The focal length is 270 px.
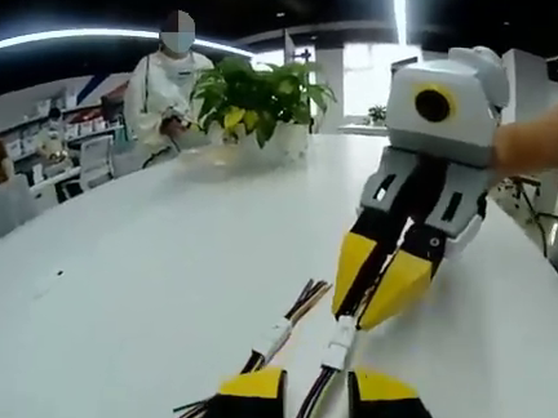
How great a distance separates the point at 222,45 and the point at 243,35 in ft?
1.629

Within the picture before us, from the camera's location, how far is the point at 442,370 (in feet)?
0.392

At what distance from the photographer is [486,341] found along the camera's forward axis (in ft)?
0.428

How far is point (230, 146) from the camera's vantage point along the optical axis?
690 mm

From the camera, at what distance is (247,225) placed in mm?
362

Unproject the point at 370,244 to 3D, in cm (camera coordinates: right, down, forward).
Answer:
(5.1, 1.9, 14.5)

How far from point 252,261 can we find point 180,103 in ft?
4.498

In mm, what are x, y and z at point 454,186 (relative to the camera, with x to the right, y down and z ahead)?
(110, -18, 148)

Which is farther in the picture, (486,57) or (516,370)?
(486,57)

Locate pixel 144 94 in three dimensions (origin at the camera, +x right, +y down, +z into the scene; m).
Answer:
(-0.724, -0.614, 1.224)

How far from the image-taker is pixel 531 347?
4.33 inches

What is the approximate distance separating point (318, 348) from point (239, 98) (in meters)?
0.608

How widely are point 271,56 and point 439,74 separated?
606.3cm

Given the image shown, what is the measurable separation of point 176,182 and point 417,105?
0.656m

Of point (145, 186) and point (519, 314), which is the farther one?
point (145, 186)

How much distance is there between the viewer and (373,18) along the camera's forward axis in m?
3.748

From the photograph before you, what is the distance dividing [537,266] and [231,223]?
398mm

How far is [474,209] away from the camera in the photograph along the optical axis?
131mm

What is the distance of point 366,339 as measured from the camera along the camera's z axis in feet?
0.514

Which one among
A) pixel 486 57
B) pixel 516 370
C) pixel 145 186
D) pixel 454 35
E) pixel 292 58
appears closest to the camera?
pixel 516 370

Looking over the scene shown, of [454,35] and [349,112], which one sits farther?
[349,112]

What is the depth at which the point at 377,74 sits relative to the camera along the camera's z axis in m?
4.738

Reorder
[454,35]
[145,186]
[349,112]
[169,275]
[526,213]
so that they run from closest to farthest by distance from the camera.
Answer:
[169,275] < [145,186] < [526,213] < [454,35] < [349,112]
